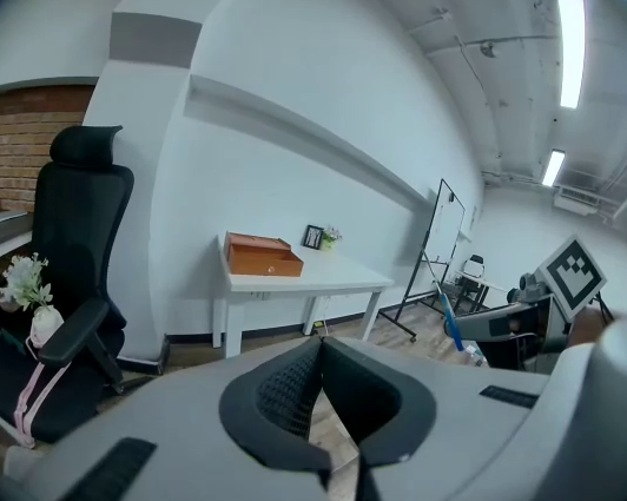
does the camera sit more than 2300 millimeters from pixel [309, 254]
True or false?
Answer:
false
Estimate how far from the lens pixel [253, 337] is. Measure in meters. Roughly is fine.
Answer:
1.44 meters
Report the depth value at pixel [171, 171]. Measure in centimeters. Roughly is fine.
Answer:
84 centimeters
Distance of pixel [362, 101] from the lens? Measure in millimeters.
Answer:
1161 millimeters
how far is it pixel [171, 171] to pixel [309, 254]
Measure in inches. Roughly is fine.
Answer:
39 inches
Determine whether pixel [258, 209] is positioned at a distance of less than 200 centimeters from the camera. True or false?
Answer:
true
